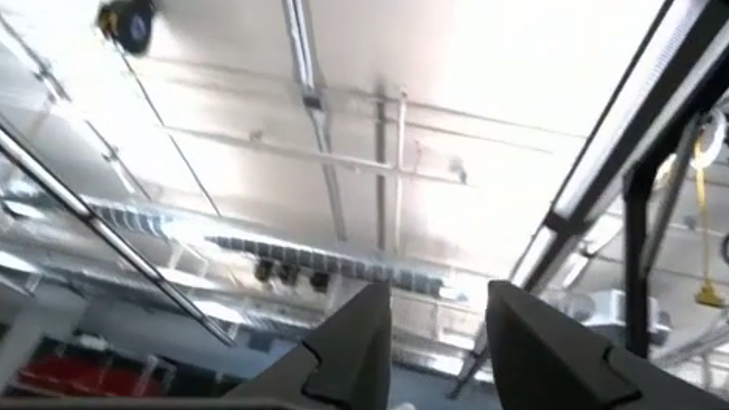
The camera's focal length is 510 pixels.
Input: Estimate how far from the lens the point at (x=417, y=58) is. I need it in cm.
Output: approximately 234.8 centimeters
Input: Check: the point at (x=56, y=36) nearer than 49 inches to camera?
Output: no
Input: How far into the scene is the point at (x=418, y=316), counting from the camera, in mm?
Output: approximately 4452 millimeters
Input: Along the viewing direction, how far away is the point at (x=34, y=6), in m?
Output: approximately 2.839 meters
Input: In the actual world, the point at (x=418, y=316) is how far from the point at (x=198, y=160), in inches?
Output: approximately 88.8 inches
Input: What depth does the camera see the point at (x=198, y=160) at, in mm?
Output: approximately 3637 millimeters
